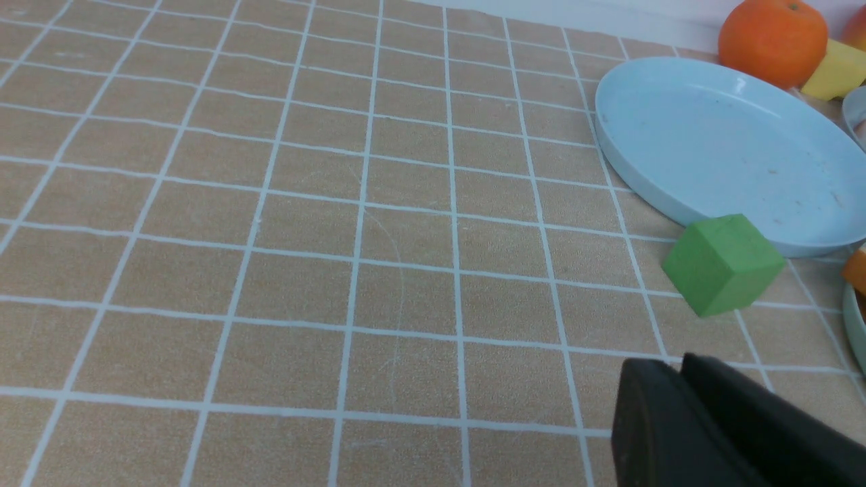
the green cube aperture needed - 5 cm.
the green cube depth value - 28 cm.
